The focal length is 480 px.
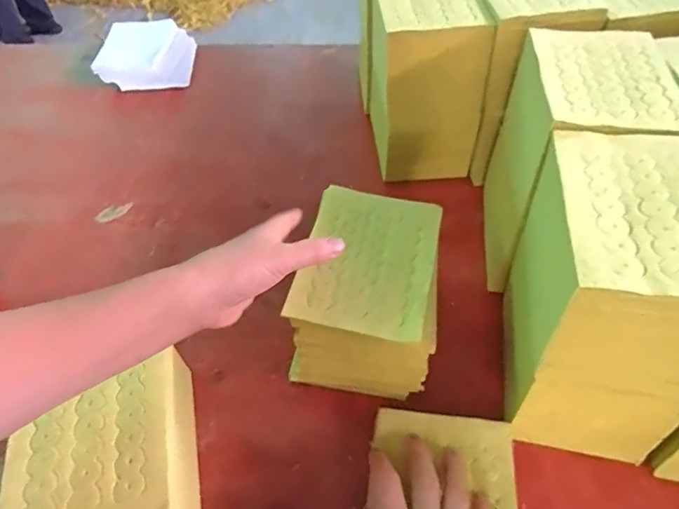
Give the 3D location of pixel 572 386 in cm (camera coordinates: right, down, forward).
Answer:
(18.3, 10.4, 37.5)

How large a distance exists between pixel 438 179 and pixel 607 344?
39.1 cm

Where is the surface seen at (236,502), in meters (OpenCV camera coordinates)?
(-0.092, 0.221, 0.425)

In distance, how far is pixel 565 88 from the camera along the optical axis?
42.3 centimetres

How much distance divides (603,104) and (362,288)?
258 millimetres

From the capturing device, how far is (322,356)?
0.427 meters

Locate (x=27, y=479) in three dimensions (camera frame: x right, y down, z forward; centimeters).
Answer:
(-22.5, 16.2, 34.3)

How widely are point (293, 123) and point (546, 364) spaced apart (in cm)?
49.2

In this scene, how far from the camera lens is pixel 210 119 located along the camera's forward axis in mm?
760

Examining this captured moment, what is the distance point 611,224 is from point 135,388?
14.93 inches

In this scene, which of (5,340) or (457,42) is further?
(457,42)

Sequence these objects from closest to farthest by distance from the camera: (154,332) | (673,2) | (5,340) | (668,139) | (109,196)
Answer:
(5,340)
(154,332)
(668,139)
(673,2)
(109,196)

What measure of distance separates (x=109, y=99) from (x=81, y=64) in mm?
102

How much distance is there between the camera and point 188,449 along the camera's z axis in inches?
16.52

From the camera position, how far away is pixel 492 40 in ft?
1.707

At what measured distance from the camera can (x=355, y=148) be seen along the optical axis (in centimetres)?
66.8

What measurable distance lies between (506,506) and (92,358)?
334 millimetres

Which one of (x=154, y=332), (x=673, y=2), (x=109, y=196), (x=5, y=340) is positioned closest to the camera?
(x=5, y=340)

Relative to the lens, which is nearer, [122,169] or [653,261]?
[653,261]

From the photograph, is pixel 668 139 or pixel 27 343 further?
pixel 668 139

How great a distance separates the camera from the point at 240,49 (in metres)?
0.903

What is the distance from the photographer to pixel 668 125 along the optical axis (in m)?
0.380

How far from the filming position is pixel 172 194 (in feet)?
2.180
